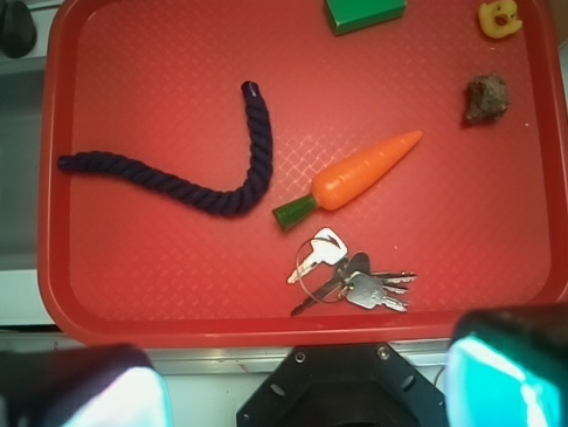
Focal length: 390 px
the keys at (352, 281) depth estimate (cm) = 29
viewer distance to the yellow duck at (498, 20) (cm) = 30
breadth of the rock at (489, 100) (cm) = 3
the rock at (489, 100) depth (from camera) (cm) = 29
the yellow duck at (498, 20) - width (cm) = 3
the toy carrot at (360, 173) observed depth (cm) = 28
